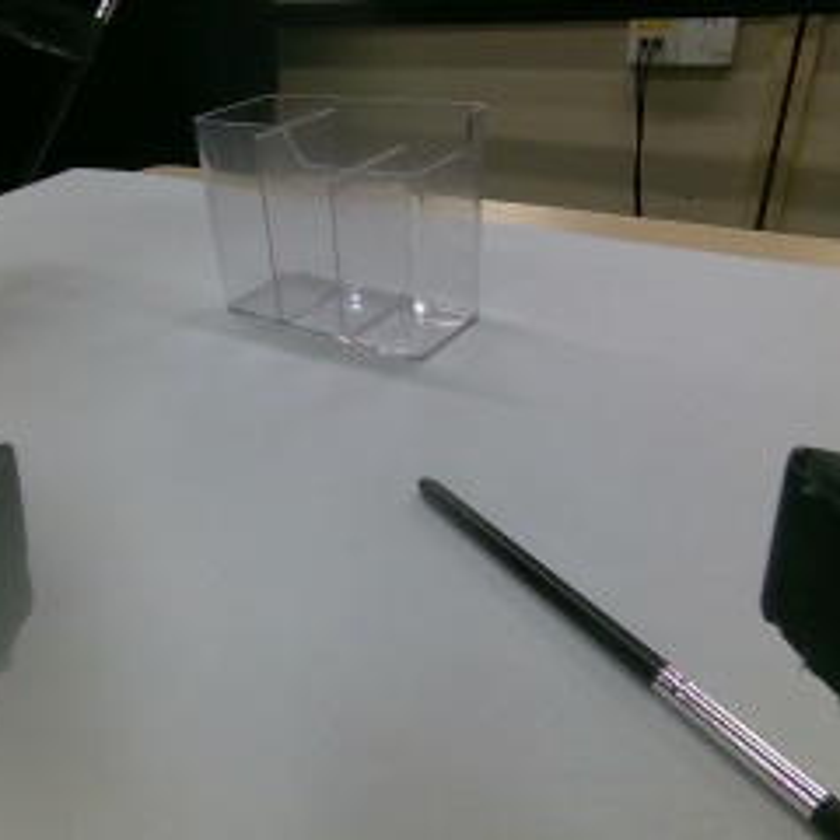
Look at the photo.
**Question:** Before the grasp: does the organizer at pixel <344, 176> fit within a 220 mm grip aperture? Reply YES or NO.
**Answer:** YES

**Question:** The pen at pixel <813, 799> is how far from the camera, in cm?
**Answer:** roughly 16.3 cm

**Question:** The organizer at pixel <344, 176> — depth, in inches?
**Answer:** roughly 12.6 in

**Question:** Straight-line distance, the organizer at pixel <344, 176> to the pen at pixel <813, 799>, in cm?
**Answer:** roughly 26.0 cm

